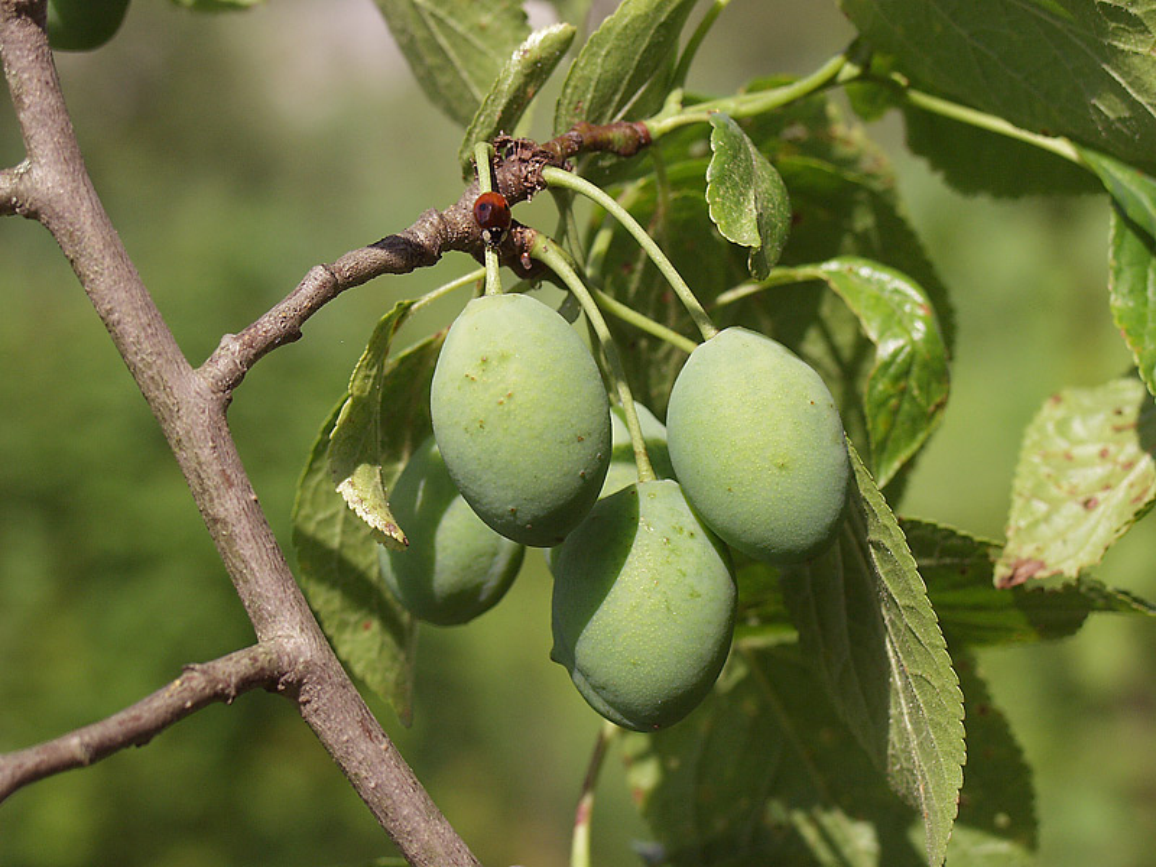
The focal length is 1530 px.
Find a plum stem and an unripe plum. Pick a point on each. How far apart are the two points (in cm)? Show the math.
Plum stem: pixel (606, 340), depth: about 21.9 cm
Unripe plum: pixel (522, 416), depth: about 19.1 cm
Gap across the image: about 1.6 cm
Depth gap = 21.9 - 19.1 = 2.8 cm
Distance = sqrt(gap across the image^2 + depth gap^2) = sqrt(1.6^2 + 2.8^2) = 3.2 cm
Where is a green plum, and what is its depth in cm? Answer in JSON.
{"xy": [643, 607], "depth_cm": 19.6}
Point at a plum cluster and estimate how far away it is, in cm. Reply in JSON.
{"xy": [603, 507], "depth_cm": 20.5}
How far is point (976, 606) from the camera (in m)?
0.26
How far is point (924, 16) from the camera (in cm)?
23.8
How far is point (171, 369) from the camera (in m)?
0.20
